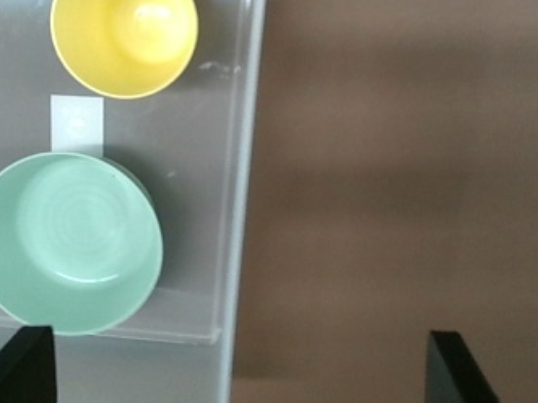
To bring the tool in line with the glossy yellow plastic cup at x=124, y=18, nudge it left.
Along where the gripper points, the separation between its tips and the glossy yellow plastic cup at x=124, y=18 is 0.254 m.
